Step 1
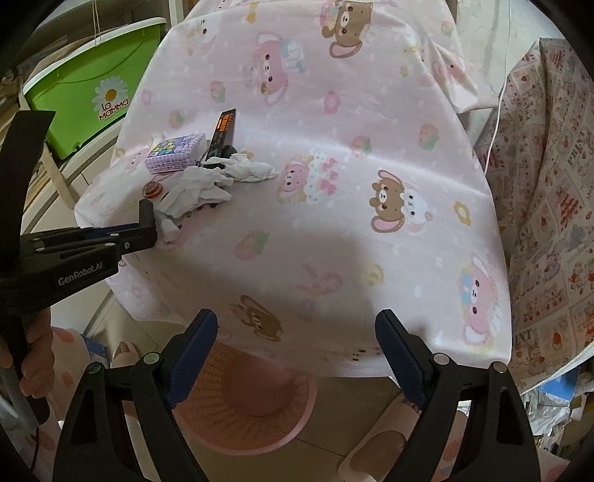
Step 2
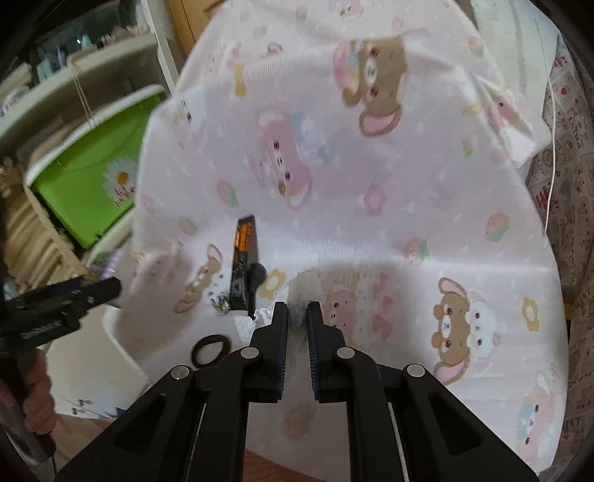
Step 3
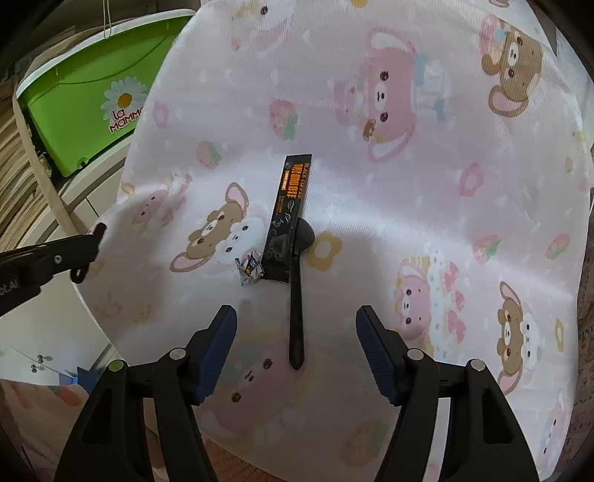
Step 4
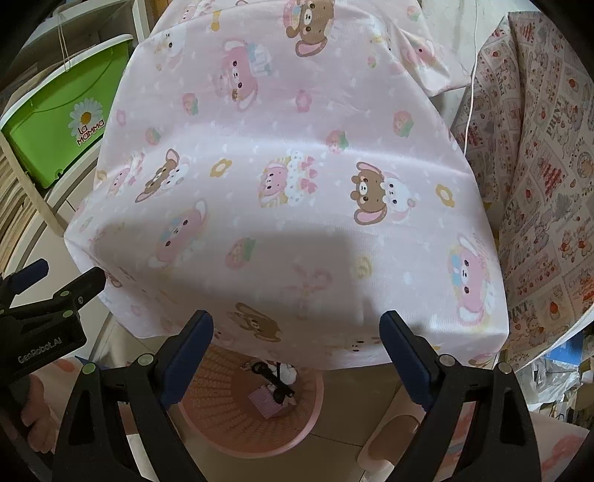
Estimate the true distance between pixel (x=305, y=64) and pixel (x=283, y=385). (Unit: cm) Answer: approximately 58.8 cm
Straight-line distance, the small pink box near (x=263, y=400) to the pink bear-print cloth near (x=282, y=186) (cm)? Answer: approximately 46.8 cm
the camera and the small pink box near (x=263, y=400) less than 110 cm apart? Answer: yes
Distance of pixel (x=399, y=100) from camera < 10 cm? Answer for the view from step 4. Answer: no
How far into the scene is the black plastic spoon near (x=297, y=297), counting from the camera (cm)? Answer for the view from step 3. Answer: approximately 14.4 cm
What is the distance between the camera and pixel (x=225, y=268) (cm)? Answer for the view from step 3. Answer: approximately 16.3 cm
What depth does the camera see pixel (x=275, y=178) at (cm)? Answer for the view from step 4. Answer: approximately 23.7 cm
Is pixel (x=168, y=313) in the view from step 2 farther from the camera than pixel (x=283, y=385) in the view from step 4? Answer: no
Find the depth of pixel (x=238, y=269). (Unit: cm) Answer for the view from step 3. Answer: approximately 15.7 cm
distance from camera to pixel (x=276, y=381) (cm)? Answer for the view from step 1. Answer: approximately 46.5 cm
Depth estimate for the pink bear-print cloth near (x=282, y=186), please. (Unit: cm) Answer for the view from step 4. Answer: approximately 22.9 cm
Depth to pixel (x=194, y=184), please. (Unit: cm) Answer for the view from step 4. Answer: approximately 24.3 cm
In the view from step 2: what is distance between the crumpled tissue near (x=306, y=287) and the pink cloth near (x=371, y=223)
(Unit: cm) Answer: approximately 10.4 cm
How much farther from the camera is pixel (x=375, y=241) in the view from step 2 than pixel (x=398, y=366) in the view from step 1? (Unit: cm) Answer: 12.7 cm
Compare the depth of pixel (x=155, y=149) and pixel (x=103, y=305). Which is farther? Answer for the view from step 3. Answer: pixel (x=155, y=149)
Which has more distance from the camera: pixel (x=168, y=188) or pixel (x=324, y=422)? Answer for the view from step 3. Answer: pixel (x=168, y=188)
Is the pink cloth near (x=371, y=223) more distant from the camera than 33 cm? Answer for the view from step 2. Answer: no
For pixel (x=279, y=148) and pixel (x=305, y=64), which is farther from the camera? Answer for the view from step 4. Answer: pixel (x=279, y=148)
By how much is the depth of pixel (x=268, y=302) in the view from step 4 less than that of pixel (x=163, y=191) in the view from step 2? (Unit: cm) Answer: 7.7 cm
